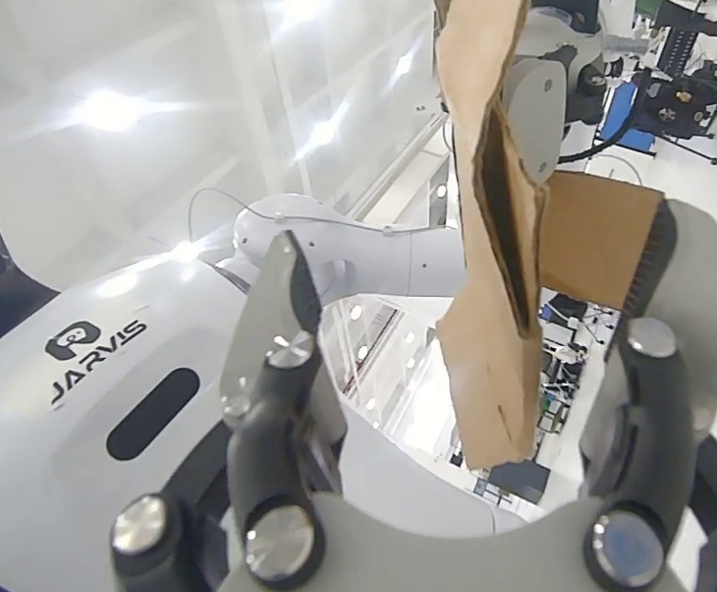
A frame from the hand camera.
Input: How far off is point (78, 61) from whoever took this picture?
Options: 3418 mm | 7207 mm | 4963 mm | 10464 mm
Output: 3418 mm
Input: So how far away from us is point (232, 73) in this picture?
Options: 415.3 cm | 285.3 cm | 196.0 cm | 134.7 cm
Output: 415.3 cm
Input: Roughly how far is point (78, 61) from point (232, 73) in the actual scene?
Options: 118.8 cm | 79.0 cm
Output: 118.8 cm
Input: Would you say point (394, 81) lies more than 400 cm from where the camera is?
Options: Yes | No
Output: Yes
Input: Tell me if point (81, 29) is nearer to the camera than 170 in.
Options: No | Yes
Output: Yes
